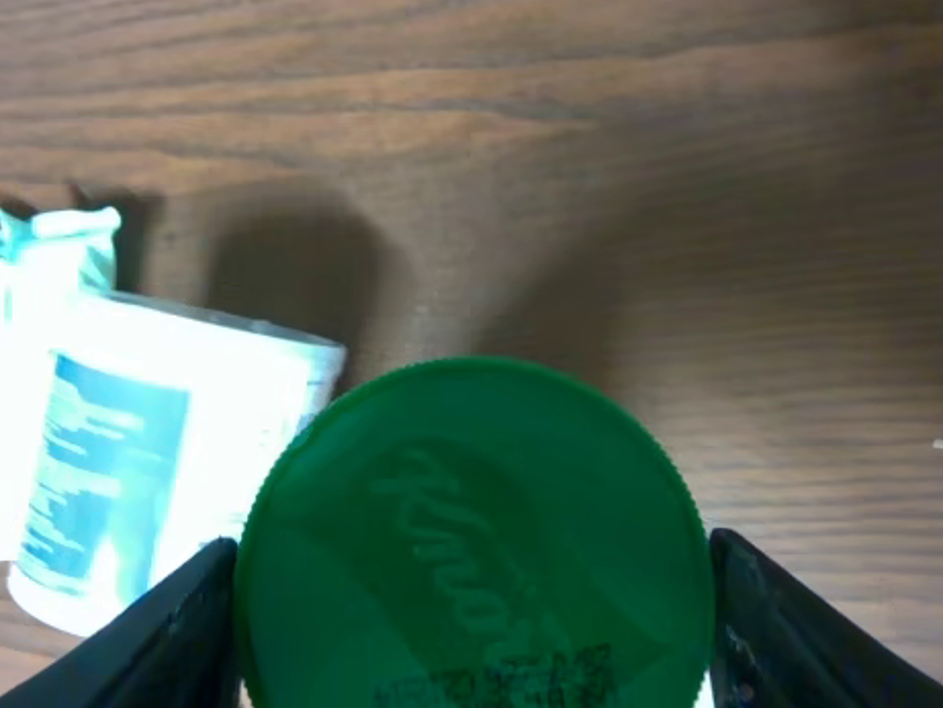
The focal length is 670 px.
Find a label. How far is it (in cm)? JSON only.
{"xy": [113, 428], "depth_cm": 16.1}
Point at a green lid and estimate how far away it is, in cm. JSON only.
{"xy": [473, 582], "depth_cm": 8.4}
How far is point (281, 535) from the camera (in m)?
0.09
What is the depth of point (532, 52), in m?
0.22
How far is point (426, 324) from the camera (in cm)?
22.3
